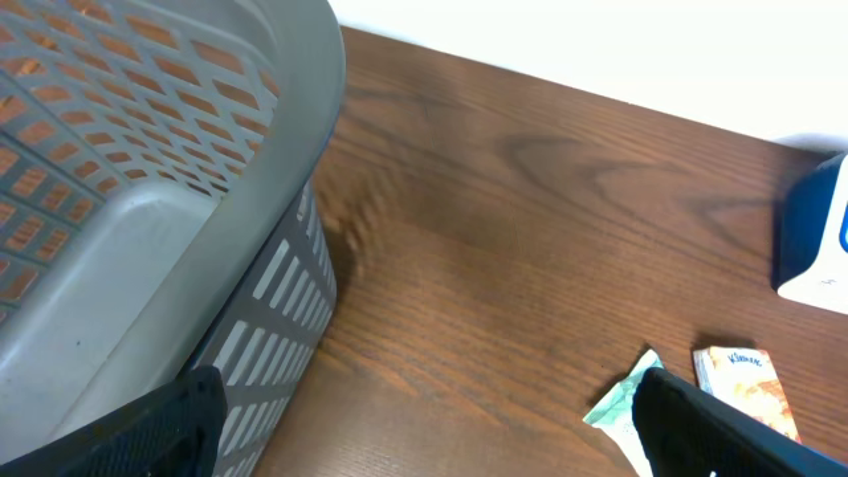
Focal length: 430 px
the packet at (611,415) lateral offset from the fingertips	15.4 cm right
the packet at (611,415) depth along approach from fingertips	18.3 cm
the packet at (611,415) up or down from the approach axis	down
